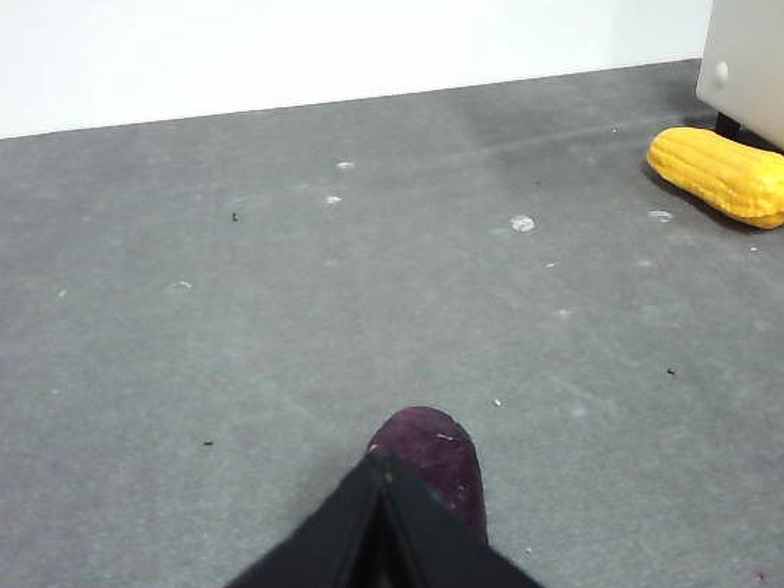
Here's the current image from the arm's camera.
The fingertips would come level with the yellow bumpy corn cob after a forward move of thirty centimetres.
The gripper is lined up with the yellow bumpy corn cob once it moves twenty-three centimetres to the right and two centimetres up.
